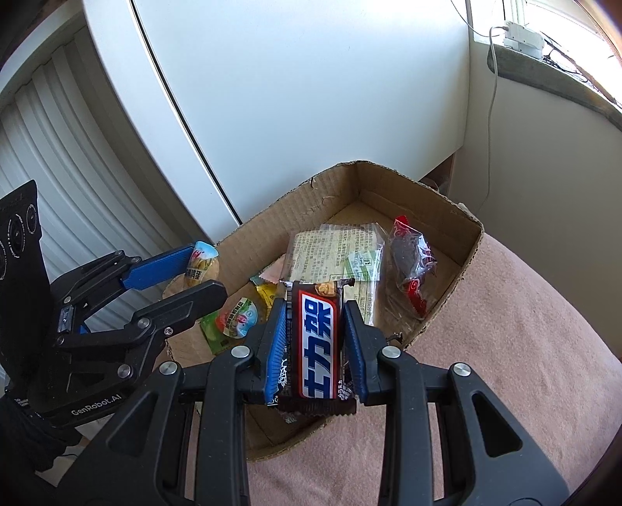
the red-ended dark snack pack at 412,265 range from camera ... 0.175 m
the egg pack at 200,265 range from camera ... 0.130 m
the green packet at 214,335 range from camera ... 0.211 m
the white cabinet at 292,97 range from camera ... 0.224 m
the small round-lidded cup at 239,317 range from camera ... 0.201 m
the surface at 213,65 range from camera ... 0.156 m
